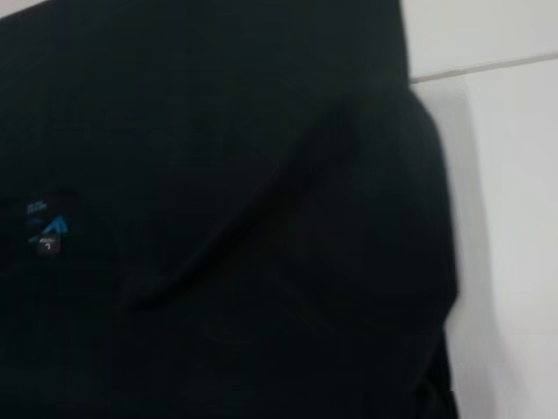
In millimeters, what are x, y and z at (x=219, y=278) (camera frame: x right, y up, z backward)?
(-37, -38, -299)

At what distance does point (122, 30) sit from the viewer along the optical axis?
454 millimetres

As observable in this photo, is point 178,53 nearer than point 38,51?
Yes

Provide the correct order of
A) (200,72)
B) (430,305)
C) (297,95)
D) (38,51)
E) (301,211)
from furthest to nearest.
(38,51), (200,72), (297,95), (301,211), (430,305)

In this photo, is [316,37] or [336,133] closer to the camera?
[336,133]

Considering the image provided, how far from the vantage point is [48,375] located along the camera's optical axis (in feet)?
1.015

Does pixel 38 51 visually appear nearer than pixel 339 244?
No

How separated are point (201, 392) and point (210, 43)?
10.17 inches

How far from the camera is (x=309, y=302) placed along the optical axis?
272 millimetres

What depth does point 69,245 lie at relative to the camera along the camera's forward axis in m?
0.354

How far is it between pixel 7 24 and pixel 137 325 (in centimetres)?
39.1

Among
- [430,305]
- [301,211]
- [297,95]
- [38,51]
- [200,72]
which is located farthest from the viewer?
[38,51]

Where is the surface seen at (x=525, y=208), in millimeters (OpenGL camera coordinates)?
(117, 1, -259)

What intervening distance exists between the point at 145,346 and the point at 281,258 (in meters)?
0.090

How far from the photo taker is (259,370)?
26.4cm

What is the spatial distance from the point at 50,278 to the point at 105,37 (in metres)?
0.222

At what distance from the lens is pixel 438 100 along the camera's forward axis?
0.307 meters

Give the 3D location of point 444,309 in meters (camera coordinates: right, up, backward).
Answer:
(0.075, -0.046, -0.248)

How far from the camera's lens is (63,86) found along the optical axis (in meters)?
0.445

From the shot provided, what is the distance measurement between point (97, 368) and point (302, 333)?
123 mm

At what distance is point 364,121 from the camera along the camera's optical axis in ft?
1.034

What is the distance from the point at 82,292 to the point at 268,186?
134mm

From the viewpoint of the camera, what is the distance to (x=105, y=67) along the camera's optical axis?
437mm
